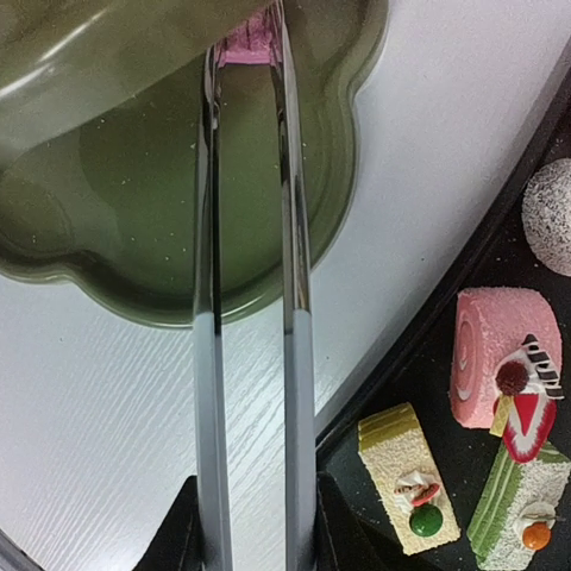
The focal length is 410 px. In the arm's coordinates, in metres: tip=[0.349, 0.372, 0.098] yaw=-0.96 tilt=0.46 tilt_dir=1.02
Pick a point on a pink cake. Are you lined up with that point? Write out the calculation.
Pink cake: at (497, 318)
Spot straight below the gripper: (301, 386)
Gap right in the picture ≈ 0.079 m
Gap up in the picture ≈ 0.036 m
Picture right, in the arm's axes = (cos(yaw), sin(yaw)) = (cos(-0.96), sin(-0.96)) = (0.574, -0.819)
Picture up, in the arm's axes = (-sin(yaw), cos(yaw)) = (0.819, 0.574)
Move = gap right × picture right + gap up × picture up = 0.079 × (0.574, -0.819) + 0.036 × (0.819, 0.574) = (0.075, -0.044) m
Target = tip + move = (0.349, 0.372) + (0.075, -0.044) = (0.424, 0.328) m
Length of the move = √(0.075² + (-0.044)²) = 0.087 m
Lined up (within 0.02 m)? 0.087 ≥ 0.02, so no
